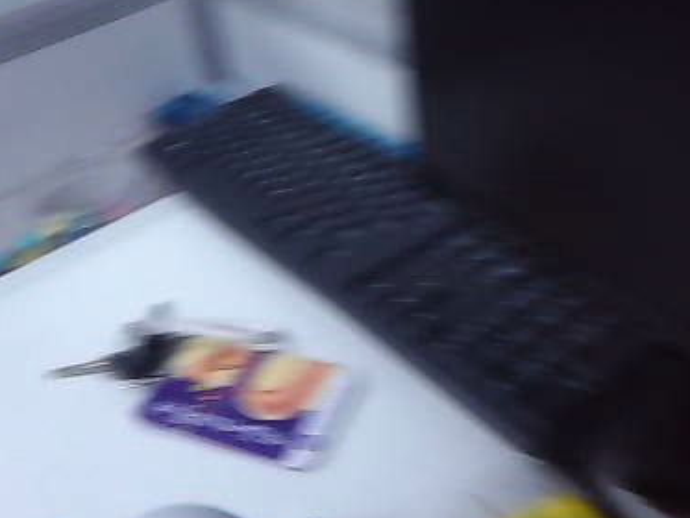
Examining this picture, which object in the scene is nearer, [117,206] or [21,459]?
[21,459]

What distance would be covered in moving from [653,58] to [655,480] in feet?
0.58

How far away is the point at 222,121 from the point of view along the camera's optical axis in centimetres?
69.0

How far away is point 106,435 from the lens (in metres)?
0.46

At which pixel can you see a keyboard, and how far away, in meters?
(409, 250), 0.504 meters

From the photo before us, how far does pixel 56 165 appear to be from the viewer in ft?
2.67

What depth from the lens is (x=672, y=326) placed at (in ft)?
1.11

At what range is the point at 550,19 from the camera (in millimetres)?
311

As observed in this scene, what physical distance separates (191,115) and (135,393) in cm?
38.9

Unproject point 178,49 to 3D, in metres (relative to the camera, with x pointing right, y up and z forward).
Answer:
(-0.168, 0.213, 0.832)

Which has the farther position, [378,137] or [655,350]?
[378,137]

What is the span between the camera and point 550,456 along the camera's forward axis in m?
0.38

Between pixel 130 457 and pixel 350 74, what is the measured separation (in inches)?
13.51

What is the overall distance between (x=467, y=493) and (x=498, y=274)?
0.414ft

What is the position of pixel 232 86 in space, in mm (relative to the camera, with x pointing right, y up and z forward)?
(-114, 176, 839)

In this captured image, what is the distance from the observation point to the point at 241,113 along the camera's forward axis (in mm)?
693

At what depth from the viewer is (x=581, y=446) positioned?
1.249ft

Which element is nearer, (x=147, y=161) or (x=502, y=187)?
(x=502, y=187)
